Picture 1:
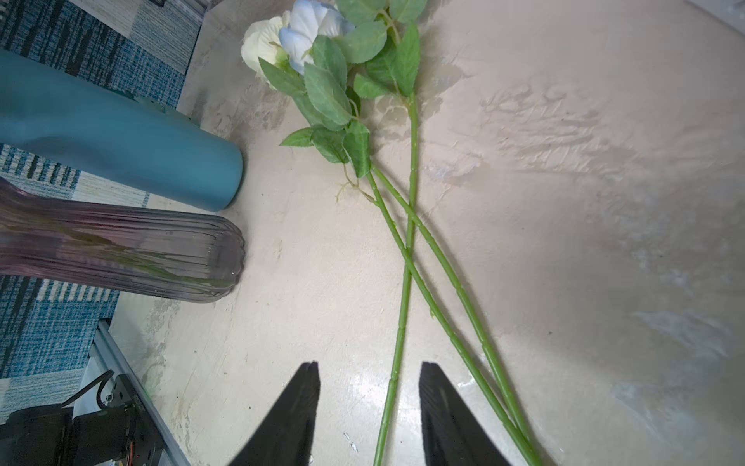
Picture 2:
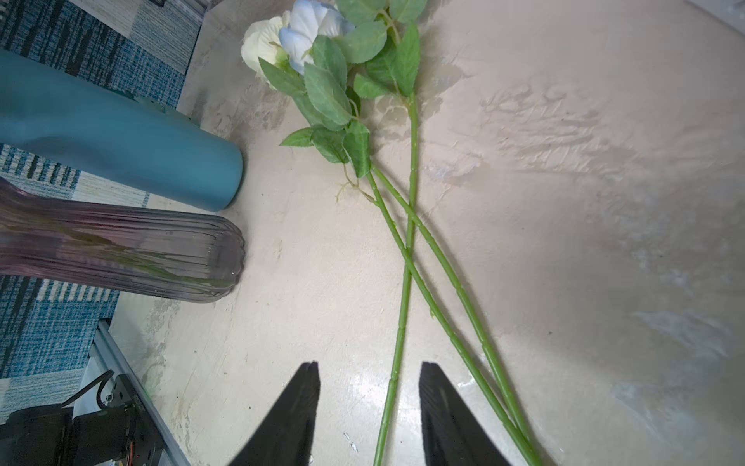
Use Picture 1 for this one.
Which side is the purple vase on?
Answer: left
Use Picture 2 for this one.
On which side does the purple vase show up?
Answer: left
